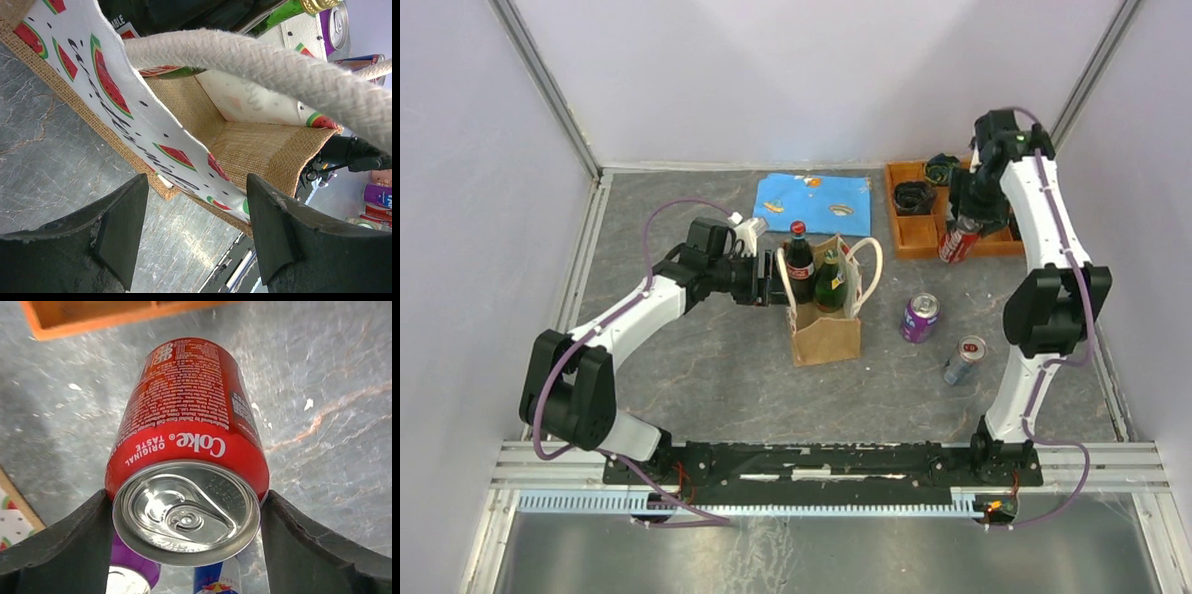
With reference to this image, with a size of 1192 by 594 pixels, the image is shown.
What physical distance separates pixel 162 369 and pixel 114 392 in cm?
16.5

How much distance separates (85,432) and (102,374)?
0.205 ft

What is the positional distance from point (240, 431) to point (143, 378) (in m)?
0.058

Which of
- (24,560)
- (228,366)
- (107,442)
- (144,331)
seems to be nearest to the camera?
(24,560)

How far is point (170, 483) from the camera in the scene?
0.376 ft

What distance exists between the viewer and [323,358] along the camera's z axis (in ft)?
0.934

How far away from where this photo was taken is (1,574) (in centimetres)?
6.0

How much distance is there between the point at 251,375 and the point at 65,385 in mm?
163

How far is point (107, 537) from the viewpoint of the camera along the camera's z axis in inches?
4.88

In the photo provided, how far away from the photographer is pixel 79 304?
0.264 meters

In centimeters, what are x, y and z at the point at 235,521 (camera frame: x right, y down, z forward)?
(1.5, 2.7, 12.5)

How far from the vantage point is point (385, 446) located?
12.81 inches

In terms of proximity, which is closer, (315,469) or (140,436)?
(140,436)

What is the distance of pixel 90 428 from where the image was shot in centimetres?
32.4

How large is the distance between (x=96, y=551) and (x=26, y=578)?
49 millimetres

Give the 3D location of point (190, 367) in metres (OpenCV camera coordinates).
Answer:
(-0.002, -0.035, 0.149)

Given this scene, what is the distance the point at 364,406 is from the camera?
30.5 cm

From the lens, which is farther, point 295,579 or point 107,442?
point 107,442

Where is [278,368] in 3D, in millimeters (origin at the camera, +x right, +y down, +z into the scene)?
(70, -67, 290)

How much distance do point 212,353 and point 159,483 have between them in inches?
3.09

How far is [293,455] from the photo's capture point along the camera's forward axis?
0.334 meters

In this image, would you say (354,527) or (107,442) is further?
(354,527)

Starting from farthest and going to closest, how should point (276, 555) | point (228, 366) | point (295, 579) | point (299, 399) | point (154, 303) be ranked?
point (299, 399) → point (154, 303) → point (228, 366) → point (276, 555) → point (295, 579)
